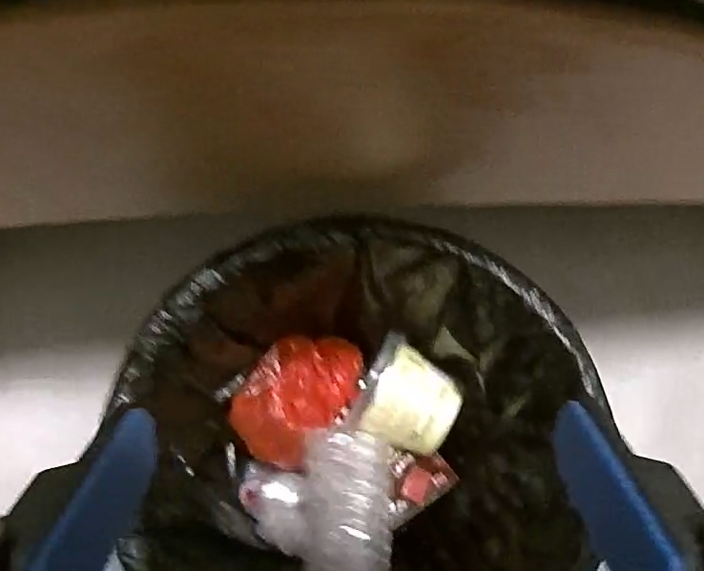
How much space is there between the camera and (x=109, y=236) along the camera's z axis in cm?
56.2

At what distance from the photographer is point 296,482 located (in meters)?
0.448

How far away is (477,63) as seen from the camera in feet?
0.665

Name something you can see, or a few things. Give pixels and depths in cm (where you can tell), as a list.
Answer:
- red wrapper [296,407]: 40.5 cm
- pale cup [411,407]: 42.1 cm
- black liner [166,321]: 29.8 cm
- clear crushed bottle [347,520]

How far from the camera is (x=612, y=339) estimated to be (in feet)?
1.977

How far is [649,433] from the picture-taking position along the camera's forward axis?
584 mm

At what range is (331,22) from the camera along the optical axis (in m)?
0.175

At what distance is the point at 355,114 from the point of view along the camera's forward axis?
234 mm

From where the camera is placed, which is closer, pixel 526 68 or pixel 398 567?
pixel 526 68

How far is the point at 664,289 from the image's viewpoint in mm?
628

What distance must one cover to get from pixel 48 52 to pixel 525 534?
1.225ft

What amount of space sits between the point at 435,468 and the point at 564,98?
1.037 feet

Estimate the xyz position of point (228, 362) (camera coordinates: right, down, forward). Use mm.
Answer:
(-82, 52, 385)

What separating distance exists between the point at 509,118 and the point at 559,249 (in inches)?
16.16

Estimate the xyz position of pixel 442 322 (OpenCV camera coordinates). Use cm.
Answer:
(6.0, 2.5, 38.9)

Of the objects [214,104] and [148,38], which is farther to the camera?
[214,104]

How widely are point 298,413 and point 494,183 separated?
208 millimetres

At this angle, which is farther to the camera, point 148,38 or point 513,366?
point 513,366
